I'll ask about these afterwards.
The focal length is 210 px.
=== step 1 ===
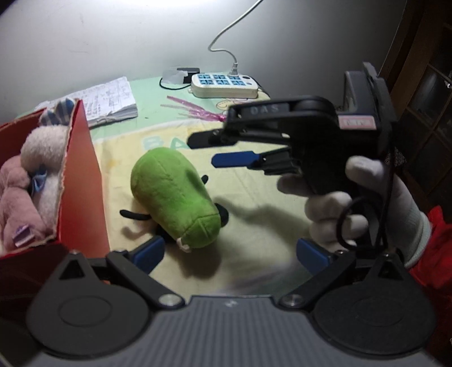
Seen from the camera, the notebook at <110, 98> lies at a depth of 39.6cm.
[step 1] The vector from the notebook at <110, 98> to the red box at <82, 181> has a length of 33.7cm.
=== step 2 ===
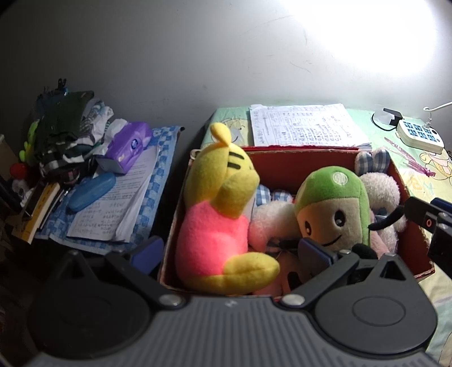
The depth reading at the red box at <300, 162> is 28.2cm.
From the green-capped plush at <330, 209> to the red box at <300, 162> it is 12.9cm.
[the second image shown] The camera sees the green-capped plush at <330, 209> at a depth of 16.5cm.
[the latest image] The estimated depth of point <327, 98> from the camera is 55.9cm.
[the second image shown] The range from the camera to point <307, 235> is 18.4cm.
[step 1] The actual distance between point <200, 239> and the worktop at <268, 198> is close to 14.2cm.
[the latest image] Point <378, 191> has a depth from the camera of 21.3cm.
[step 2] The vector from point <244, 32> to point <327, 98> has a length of 31.4cm.
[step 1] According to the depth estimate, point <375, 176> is 13.1cm from the camera.
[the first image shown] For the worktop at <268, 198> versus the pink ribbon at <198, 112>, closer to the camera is the worktop.
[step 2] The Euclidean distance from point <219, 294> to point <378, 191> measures 21.4cm.
